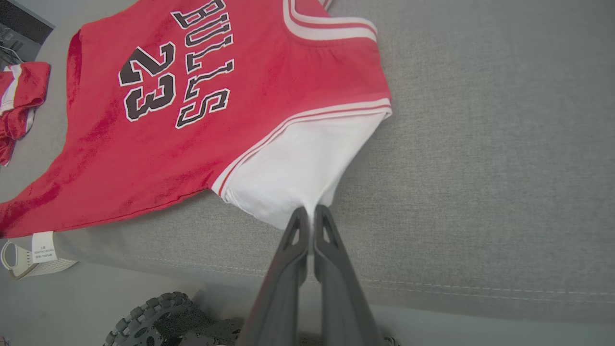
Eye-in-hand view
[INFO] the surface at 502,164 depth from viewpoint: 5.5 inches
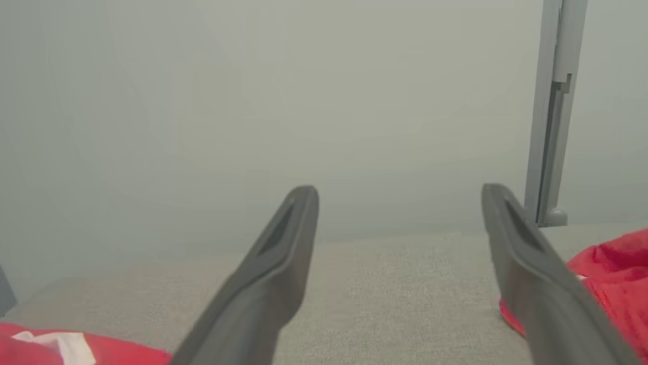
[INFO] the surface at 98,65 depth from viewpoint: 25.0 inches
